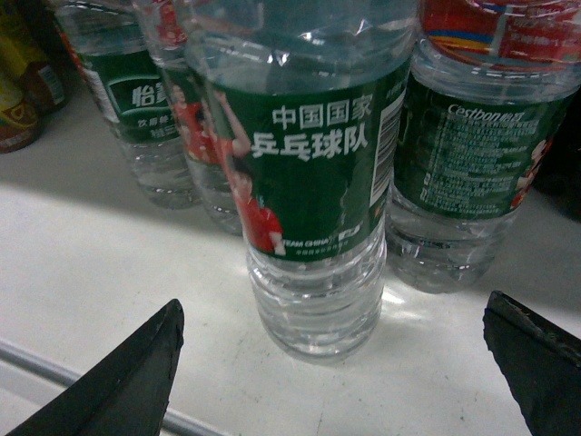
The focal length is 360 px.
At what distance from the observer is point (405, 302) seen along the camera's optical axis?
0.670ft

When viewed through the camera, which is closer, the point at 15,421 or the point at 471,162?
the point at 471,162

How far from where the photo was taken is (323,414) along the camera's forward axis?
16.7 centimetres

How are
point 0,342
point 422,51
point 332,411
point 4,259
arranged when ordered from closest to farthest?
point 422,51 → point 332,411 → point 0,342 → point 4,259

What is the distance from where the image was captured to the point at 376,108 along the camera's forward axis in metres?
0.085

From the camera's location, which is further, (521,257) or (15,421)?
(521,257)

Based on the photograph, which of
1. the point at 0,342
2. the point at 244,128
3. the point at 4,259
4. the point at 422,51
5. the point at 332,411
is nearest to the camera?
the point at 244,128

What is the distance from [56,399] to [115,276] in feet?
0.602

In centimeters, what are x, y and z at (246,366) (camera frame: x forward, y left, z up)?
(18.5, 2.6, -7.2)

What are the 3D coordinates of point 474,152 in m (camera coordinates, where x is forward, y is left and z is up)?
(0.137, -0.067, 0.028)

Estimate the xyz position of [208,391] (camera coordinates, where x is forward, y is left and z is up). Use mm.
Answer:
(177, 43, -82)

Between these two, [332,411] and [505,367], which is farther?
[332,411]

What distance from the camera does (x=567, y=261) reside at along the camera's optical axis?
21.6cm

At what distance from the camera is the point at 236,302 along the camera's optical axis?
0.695ft

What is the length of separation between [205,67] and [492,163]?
0.111m

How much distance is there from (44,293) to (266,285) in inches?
6.82

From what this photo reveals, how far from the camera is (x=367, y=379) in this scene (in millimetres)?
177

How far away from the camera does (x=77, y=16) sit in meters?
0.182

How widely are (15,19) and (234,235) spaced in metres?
0.296

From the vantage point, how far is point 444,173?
0.148 m

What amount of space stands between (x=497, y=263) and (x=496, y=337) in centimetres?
13.9

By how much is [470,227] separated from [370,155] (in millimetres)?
93

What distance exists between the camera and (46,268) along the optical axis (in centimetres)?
24.1
